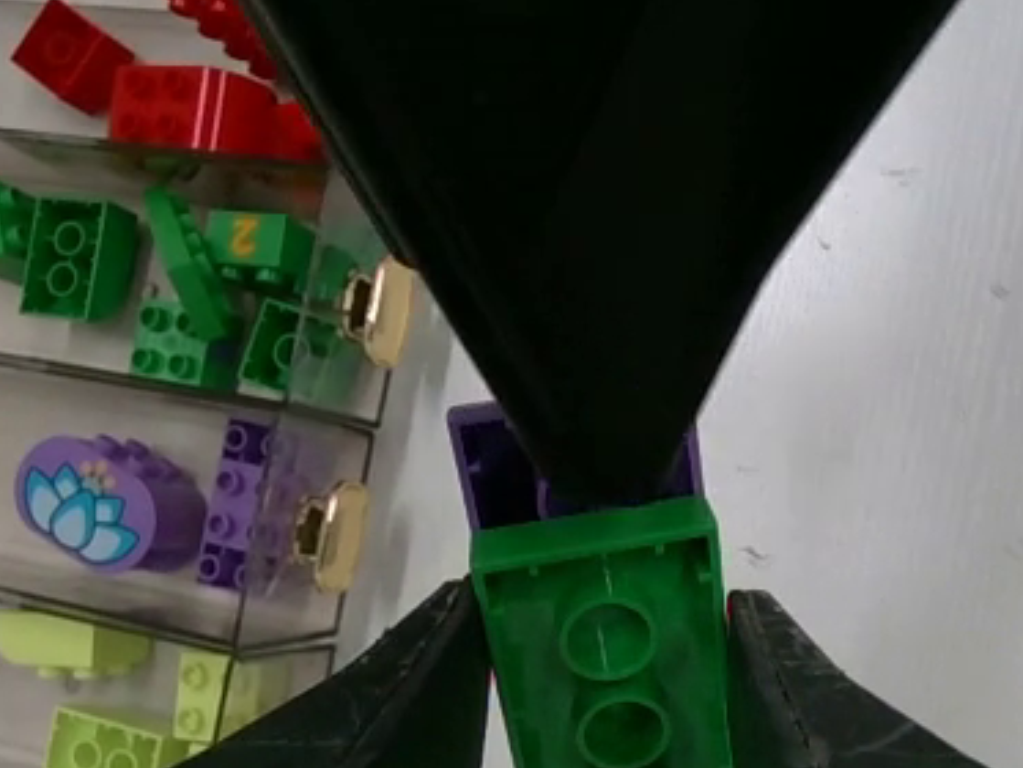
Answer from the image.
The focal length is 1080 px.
The real width of the purple lego seen at (x=111, y=503) is roughly 65 millimeters.
The z-distance from the camera to the green lego seen at (x=80, y=237) is 408 millimeters.
The breadth of the green lego seen at (x=80, y=237) is about 40 millimeters.
